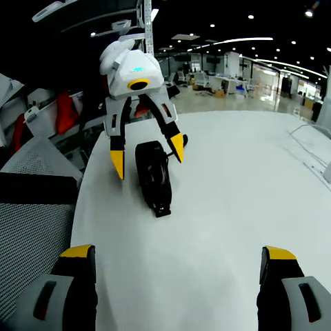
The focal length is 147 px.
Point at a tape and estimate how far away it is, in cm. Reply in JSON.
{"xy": [154, 176], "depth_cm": 20.7}
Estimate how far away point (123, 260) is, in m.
0.16
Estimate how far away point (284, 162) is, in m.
0.29
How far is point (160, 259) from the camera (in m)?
0.17
